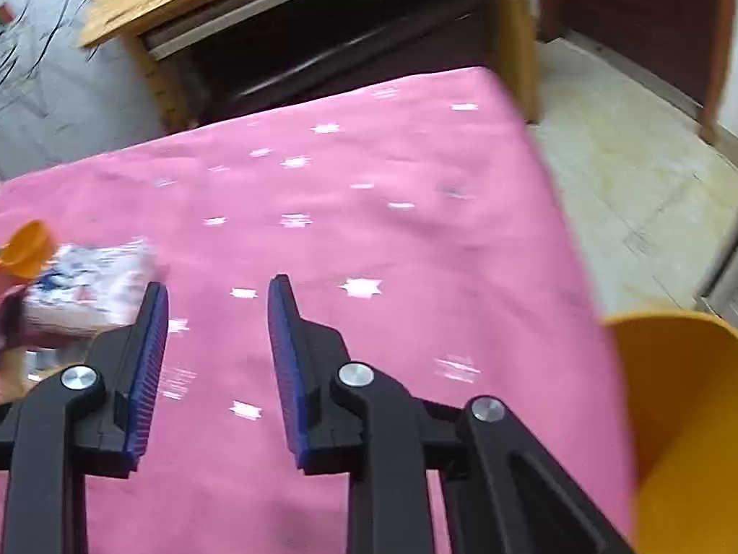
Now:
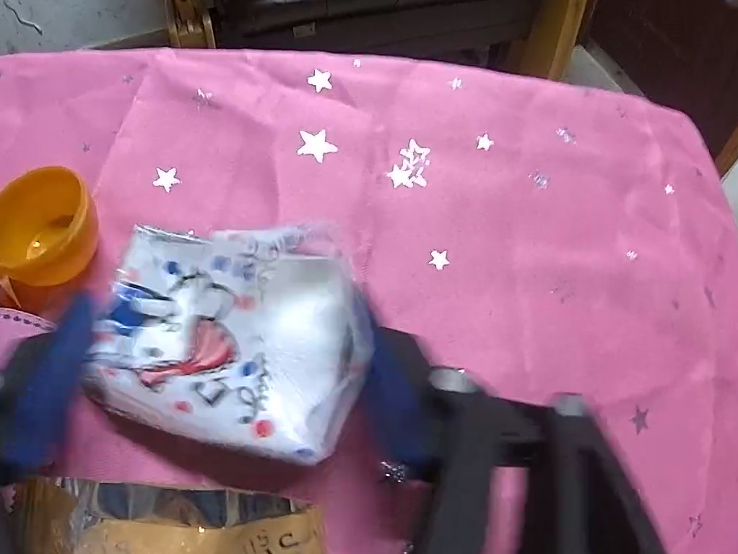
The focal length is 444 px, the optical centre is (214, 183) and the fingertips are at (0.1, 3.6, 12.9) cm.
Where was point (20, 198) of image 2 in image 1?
[20, 239]
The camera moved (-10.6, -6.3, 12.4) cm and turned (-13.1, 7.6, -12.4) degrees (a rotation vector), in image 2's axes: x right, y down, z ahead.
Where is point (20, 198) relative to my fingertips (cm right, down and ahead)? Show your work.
Same point in image 1: (20, 239)
Lens distortion: large, but it mostly cancels out here
With the camera's turn undone = (20, 239) rotated by (13.1, -7.6, 12.4) degrees = (-54, 85)
Shift in y = 85 - 198 = -113 px
Pixels from centre = 85 - 183 = -98 px
Depth = (focal length · move down - pixels from centre · move ahead) / shift = (444 · (-6.3) - (-98) · 12.4) / (-113) = (-2797.2 - (-1215.2)) / (-113) = -1582 / (-113) = 14.0 cm
Right of the camera ≈ -6.6 cm
Down from the camera ≈ 0.5 cm
From the fingertips = (right, down, depth) - fingertips = (-6.6, 0.5, 14.0) - (0.1, 3.6, 12.9) = (-6.7, -3.1, 1.1) cm
Would the fingertips close on that exact spot? no
